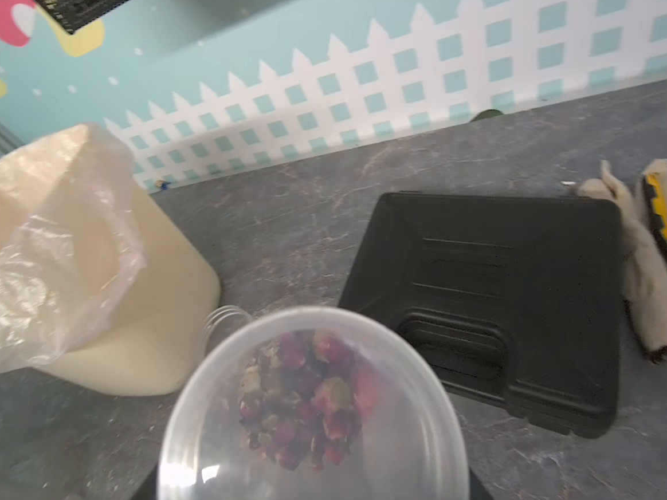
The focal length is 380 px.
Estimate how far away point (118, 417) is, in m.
0.51
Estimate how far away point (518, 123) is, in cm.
51.9
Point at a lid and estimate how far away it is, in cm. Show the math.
Position in the image: (491, 276)
Edge pixels: (475, 398), (487, 197)
Apparent span = sqrt((487 - 475)^2 + (398 - 197)^2) = 201 px
Real span: about 18.1 cm
Distance from the camera = focal length * real span / apparent span = 380 * 18.1 / 201 = 34.2 cm
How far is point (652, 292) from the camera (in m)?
0.31
